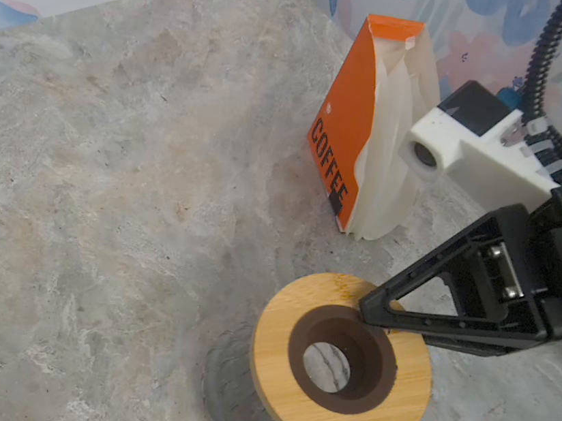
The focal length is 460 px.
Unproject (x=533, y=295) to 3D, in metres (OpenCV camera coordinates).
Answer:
(0.118, 0.043, 0.275)

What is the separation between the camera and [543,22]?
0.654m

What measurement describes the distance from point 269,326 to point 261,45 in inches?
17.37

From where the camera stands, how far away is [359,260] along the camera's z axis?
0.498 m

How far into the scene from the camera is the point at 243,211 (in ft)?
1.549

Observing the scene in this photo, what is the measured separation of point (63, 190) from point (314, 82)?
1.162 ft

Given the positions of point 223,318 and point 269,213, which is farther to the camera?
point 269,213

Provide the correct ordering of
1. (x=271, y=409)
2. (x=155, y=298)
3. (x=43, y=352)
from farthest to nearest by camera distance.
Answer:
(x=155, y=298)
(x=43, y=352)
(x=271, y=409)

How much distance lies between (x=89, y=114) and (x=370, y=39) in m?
0.267

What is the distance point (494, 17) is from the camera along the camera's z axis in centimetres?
68.2

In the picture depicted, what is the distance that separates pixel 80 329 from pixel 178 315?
0.084 metres

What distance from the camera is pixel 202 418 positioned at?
0.335m

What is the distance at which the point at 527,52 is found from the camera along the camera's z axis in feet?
2.208

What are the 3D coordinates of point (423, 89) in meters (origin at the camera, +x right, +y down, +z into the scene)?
(0.112, -0.093, 0.485)

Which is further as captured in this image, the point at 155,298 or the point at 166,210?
the point at 166,210

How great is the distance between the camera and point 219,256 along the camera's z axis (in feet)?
1.406

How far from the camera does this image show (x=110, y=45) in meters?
0.533
